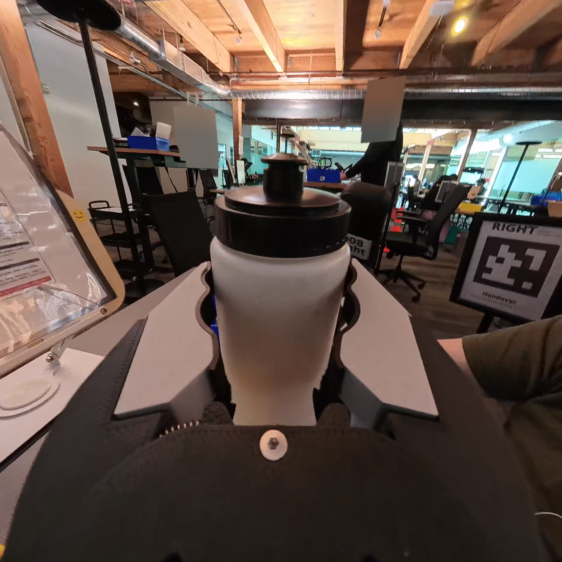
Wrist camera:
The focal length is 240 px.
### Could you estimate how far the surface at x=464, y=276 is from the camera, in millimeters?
789

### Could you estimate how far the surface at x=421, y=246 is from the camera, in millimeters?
2183

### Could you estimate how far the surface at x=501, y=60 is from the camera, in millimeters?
4387

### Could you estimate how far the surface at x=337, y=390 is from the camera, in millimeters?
76

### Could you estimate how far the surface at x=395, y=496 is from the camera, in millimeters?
43

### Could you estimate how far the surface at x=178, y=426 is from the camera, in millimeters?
66

